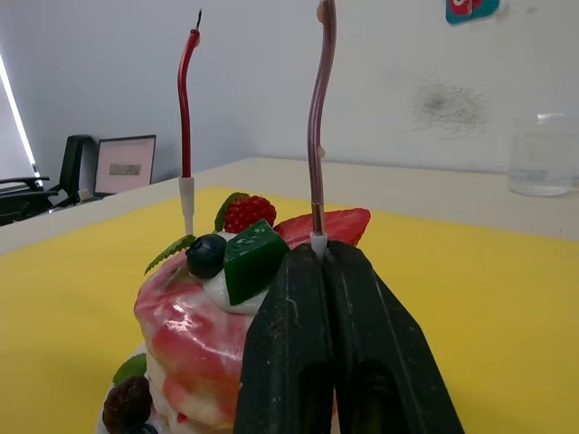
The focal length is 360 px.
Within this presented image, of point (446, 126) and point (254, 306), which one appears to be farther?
point (446, 126)

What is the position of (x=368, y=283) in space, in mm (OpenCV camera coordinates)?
(16, 14, 73)

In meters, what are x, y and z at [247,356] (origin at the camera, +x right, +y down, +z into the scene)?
(-0.008, 0.025, 0.062)

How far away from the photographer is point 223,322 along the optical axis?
11.1 cm

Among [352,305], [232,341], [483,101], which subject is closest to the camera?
[352,305]

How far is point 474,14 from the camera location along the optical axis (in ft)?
1.730

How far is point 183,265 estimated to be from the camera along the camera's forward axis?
0.130 metres

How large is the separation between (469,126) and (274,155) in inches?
17.42

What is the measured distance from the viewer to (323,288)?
0.239 ft

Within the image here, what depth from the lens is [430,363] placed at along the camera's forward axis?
61mm

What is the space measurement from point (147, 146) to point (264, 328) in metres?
1.115

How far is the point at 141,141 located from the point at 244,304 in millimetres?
1097

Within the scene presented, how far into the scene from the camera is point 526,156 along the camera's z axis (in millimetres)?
448

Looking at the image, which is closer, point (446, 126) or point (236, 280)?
point (236, 280)

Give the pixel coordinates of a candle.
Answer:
(318, 118)

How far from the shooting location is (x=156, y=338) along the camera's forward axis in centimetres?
11.4

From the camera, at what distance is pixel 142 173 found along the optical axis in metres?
1.076

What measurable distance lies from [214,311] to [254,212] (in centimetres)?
4.3
